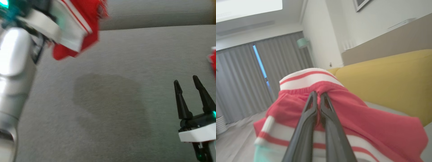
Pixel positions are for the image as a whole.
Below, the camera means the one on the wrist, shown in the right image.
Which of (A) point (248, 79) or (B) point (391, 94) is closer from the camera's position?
(B) point (391, 94)

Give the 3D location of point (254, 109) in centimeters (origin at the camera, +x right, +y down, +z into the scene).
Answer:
(-211.8, 88.8, 319.8)

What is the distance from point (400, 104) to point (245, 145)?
6.627 feet

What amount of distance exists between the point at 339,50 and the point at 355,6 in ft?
2.100

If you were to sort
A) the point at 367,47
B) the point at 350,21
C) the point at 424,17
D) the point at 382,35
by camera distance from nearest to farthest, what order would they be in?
1. the point at 424,17
2. the point at 382,35
3. the point at 367,47
4. the point at 350,21

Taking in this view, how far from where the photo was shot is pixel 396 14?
3.801ft

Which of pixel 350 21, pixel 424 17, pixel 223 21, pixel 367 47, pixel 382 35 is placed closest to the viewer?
pixel 424 17

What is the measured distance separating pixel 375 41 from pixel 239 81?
11.823 feet

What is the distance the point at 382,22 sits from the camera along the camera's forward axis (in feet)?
4.404

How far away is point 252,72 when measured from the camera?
3.191m

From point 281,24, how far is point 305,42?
1043 mm

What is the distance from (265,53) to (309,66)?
4.655 feet

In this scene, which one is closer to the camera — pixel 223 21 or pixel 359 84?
pixel 359 84

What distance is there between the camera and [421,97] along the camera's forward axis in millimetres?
632

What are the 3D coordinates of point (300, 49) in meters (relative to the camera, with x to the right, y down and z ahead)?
(-0.767, -1.048, 3.655)

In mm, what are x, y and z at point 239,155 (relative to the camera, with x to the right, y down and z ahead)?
(-1100, 977, 1281)

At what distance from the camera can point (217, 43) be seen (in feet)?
9.256

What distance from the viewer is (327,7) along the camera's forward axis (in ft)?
6.073

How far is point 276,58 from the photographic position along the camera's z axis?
3405 millimetres

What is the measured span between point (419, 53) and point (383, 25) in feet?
2.757

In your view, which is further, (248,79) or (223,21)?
(248,79)

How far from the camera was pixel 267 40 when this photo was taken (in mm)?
3313

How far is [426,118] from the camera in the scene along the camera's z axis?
63.4 cm
